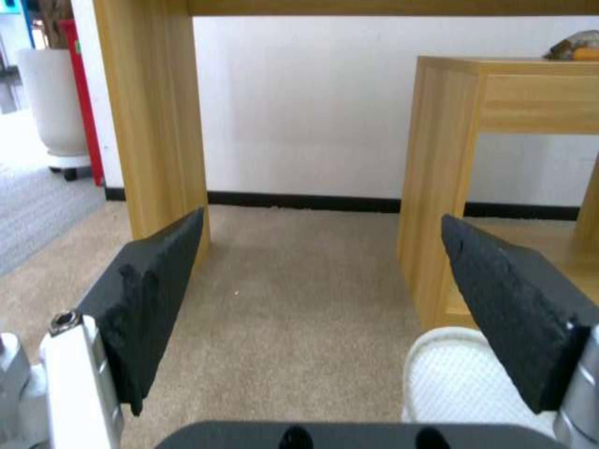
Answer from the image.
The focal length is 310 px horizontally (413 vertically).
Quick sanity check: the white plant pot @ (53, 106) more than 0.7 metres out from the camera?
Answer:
Yes.
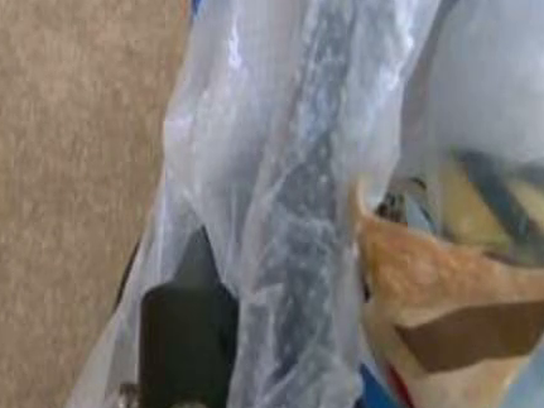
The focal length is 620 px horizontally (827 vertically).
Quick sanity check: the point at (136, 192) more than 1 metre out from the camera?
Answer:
No.
